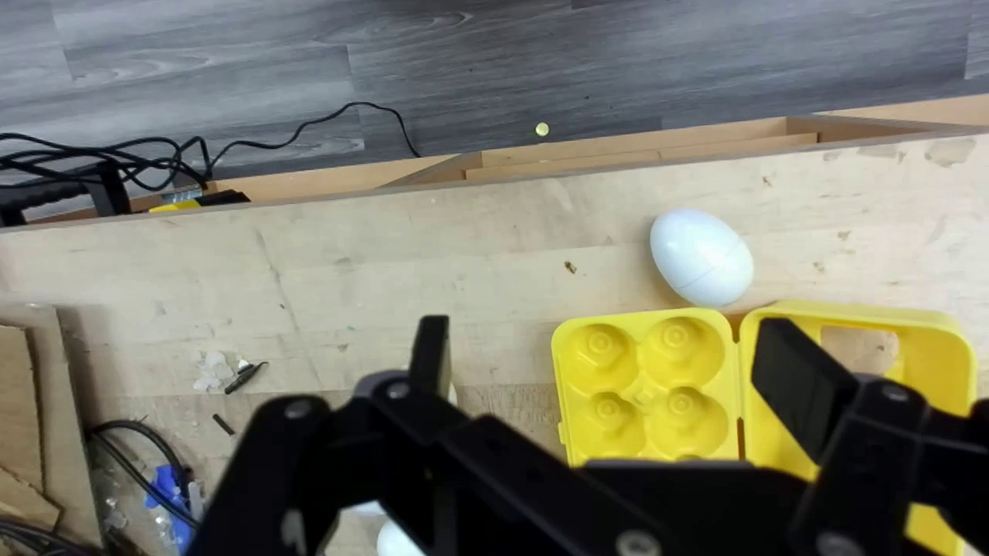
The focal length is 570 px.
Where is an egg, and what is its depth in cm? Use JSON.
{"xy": [701, 255], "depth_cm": 29.9}
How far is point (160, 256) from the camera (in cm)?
40.3
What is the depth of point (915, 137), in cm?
30.8
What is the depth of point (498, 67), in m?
1.238
